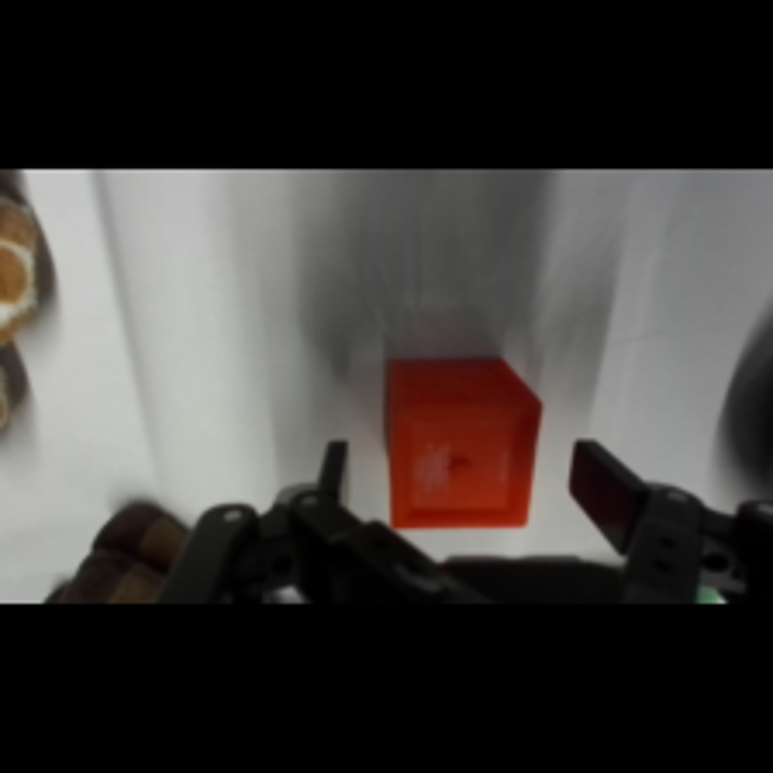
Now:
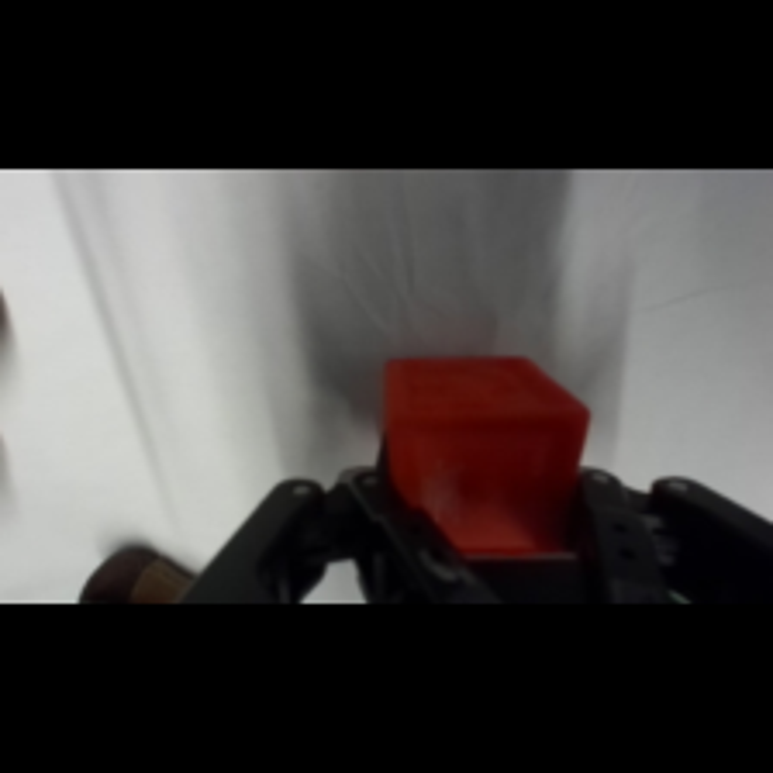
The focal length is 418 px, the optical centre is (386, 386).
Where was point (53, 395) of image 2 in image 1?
[81, 362]
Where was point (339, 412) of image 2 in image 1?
[338, 396]
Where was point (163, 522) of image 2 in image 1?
[171, 484]
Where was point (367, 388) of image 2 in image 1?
[364, 377]
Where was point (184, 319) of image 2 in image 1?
[208, 304]
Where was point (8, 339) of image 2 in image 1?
[45, 309]
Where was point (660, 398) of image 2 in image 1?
[613, 405]
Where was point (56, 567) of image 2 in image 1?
[68, 518]
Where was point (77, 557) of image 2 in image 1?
[88, 510]
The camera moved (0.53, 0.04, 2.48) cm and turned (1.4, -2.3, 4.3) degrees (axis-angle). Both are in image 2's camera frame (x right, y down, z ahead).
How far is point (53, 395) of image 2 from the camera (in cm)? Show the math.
Same point in image 1: (81, 362)
Lens distortion: small
With the camera's turn undone = (81, 362) rotated by (-1.4, 2.3, -4.3) degrees = (106, 394)
Parallax in x = 106 - 53 = 53 px
Pixels from centre = 106 - 386 = -280 px
Depth = (focal length * move right - pixels from centre * move ahead) / parallax = (418 * 0.53 - (-280) * 2.48) / 53 = (221.54 - (-694.4)) / 53 = 915.94 / 53 = 17.3 cm
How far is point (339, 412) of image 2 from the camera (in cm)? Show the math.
Same point in image 1: (338, 396)
Lens distortion: small
With the camera's turn undone = (338, 396) rotated by (-1.4, 2.3, -4.3) degrees = (356, 409)
Parallax in x = 356 - 339 = 17 px
Pixels from centre = 356 - 386 = -30 px
Depth = (focal length * move right - pixels from centre * move ahead) / parallax = (418 * 0.53 - (-30) * 2.48) / 17 = (221.54 - (-74.4)) / 17 = 295.94 / 17 = 17.4 cm
